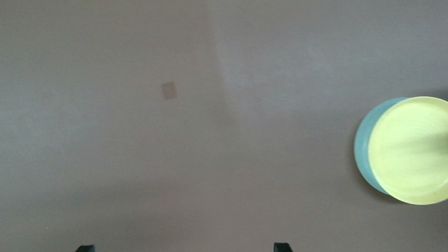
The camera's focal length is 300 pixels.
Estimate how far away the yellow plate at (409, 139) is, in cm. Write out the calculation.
Physical size ≈ 18.3 cm
Edges: (409, 98), (409, 202)
Size in the image = 202 - 98 = 104 px
Distance = focal length · physical size / size in the image = 300 · 18.3 / 104 = 52.8 cm
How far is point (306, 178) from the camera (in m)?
0.549
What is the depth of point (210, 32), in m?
0.542
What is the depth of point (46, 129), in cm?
55.4
